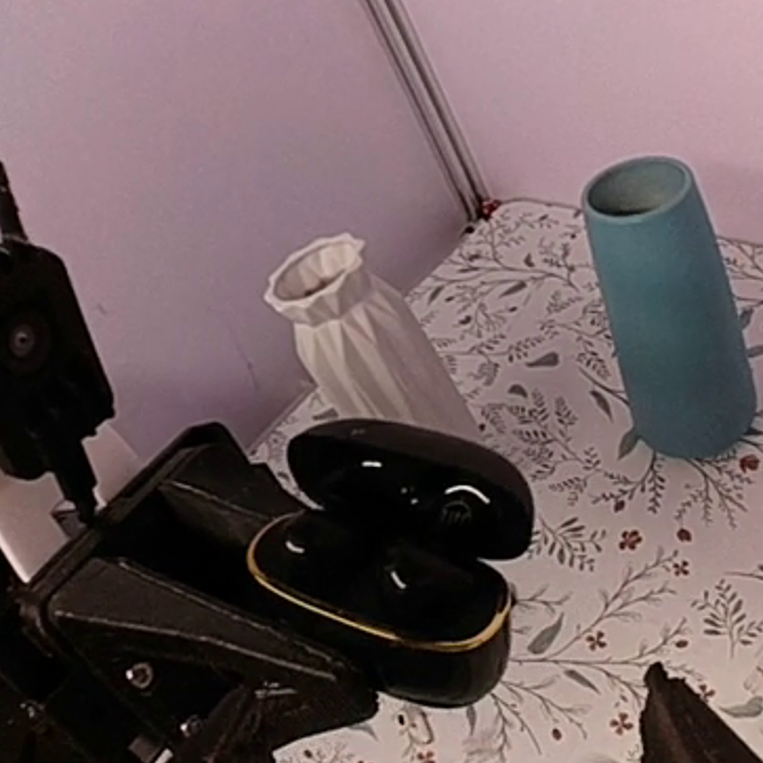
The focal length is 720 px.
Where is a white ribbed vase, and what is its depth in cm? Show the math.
Location: (360, 337)
Endpoints: (317, 387), (418, 324)
Size in pixels = √((418 - 317)² + (387 - 324)²) = 119 px
Actual size ≈ 7.8 cm
Distance from the camera = focal length · actual size / size in pixels = 720 · 7.8 / 119 = 47.2 cm
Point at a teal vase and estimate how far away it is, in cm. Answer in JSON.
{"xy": [671, 305], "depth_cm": 42.3}
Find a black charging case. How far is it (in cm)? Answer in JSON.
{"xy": [396, 585], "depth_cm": 11.8}
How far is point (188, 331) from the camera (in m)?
0.71
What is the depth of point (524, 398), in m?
0.63
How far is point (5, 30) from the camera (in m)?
0.50
